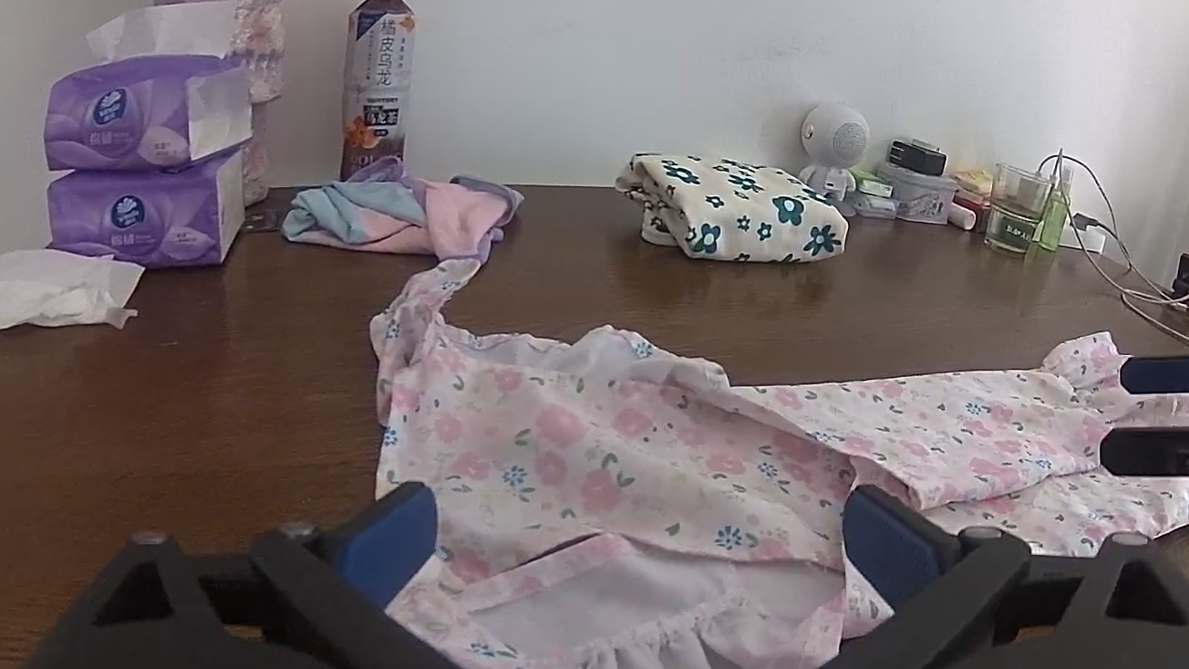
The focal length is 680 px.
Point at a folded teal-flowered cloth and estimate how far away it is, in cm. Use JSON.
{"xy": [739, 217], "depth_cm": 53.5}
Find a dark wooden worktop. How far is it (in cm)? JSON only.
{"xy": [187, 402], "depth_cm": 26.8}
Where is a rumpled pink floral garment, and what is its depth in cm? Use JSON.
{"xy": [643, 457], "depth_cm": 26.8}
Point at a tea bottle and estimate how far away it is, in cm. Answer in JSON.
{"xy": [380, 83], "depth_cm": 54.6}
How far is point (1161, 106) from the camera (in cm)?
109.8
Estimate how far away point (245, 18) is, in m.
0.44
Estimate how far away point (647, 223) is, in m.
0.57
